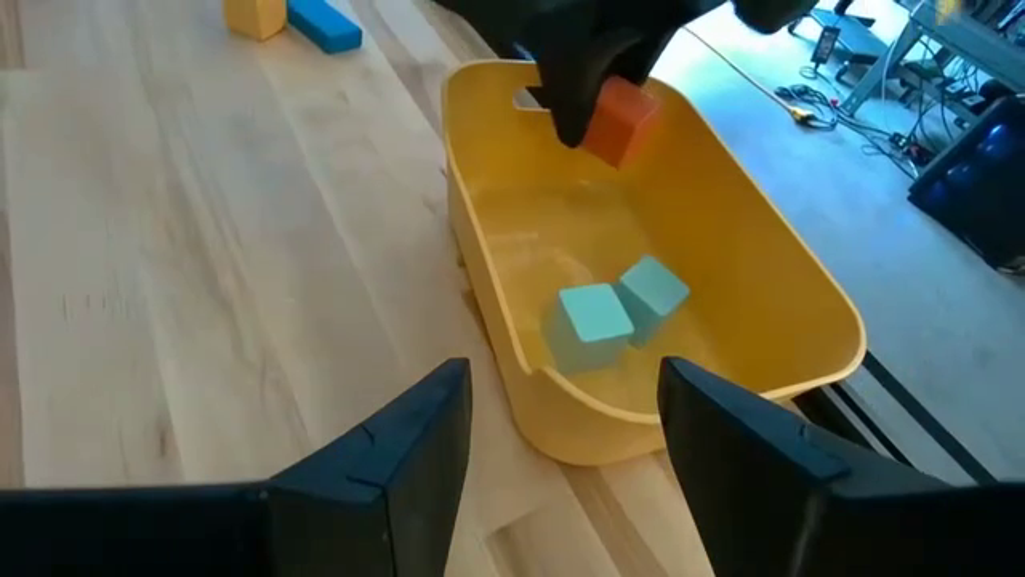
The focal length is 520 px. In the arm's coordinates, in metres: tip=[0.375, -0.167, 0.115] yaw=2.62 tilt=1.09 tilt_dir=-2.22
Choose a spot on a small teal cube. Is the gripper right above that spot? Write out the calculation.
Small teal cube: at (588, 327)
Where the gripper would land: (475, 545)
Gap right in the picture: about 0.040 m
Gap up in the picture: about 0.087 m
Picture right, in the arm's axes = (cos(yaw), sin(yaw)) = (cos(2.62), sin(2.62)) = (-0.867, 0.498)
Picture up, in the arm's axes = (-sin(yaw), cos(yaw)) = (-0.498, -0.867)
Move = gap right * picture right + gap up * picture up = 0.040 * (-0.867, 0.498) + 0.087 * (-0.498, -0.867) = (-0.078, -0.056) m
Target = tip + move = (0.375, -0.167) + (-0.078, -0.056) = (0.297, -0.223) m
Length of the move = sqrt((-0.078)^2 + (-0.056)^2) = 0.096 m
Lined up (within 0.02 m)? 0.096 >= 0.02, so no
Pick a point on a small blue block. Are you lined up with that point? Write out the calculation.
Small blue block: at (343, 31)
Where the gripper would land: (475, 545)
Gap right in the picture: about -0.126 m
Gap up in the picture: about 0.334 m
Picture right, in the arm's axes = (cos(yaw), sin(yaw)) = (cos(2.62), sin(2.62)) = (-0.867, 0.498)
Picture up, in the arm's axes = (-sin(yaw), cos(yaw)) = (-0.498, -0.867)
Move = gap right * picture right + gap up * picture up = -0.126 * (-0.867, 0.498) + 0.334 * (-0.498, -0.867) = (-0.057, -0.352) m
Target = tip + move = (0.375, -0.167) + (-0.057, -0.352) = (0.318, -0.519) m
Length of the move = sqrt((-0.057)^2 + (-0.352)^2) = 0.357 m
Lined up (within 0.02 m)? 0.357 >= 0.02, so no
